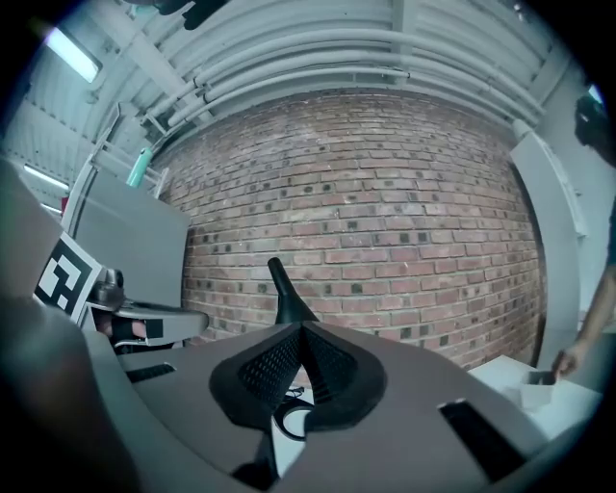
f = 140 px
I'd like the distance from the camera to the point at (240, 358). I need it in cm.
5.5 cm

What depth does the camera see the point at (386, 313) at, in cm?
45.3 cm

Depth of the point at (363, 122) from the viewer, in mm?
624 mm

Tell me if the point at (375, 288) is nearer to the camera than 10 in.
No

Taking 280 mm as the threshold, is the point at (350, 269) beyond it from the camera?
Yes

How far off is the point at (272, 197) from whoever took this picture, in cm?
61.9 cm

